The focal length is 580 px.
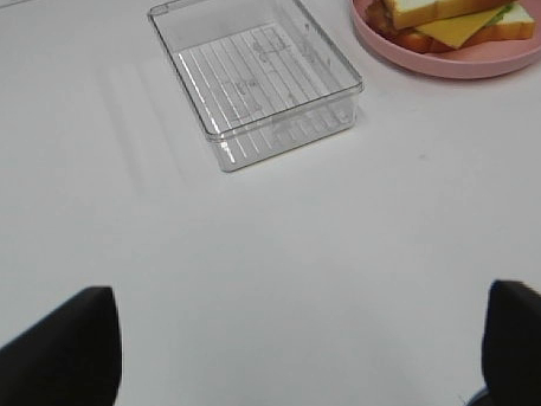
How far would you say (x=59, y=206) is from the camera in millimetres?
470

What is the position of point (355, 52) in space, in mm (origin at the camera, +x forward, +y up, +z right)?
(556, 146, 83)

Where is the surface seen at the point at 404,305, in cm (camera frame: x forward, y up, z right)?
(38.8, -6.8, 8.9)

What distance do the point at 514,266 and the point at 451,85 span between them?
190 millimetres

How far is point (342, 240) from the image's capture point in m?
0.425

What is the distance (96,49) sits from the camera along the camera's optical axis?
23.32 inches

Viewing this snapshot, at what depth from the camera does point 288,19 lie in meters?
0.562

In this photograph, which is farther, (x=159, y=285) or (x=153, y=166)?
(x=153, y=166)

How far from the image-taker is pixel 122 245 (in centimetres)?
44.1

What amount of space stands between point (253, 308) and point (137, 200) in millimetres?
136

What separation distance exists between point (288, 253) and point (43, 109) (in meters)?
0.279

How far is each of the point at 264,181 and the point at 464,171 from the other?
6.24 inches

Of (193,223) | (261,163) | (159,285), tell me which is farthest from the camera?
(261,163)

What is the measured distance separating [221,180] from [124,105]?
135 mm

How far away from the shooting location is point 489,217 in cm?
42.5

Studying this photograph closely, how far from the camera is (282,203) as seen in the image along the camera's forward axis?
45.1 centimetres

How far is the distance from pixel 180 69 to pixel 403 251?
11.25 inches

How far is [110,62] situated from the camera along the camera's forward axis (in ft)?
1.897

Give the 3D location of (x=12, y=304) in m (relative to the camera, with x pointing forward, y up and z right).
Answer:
(0.419, -0.069, -0.177)

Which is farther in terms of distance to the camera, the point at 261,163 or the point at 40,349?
the point at 261,163

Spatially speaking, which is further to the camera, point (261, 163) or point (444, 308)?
point (261, 163)

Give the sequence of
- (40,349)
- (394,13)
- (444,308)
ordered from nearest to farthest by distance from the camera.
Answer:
(40,349) → (444,308) → (394,13)

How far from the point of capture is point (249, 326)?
0.391m
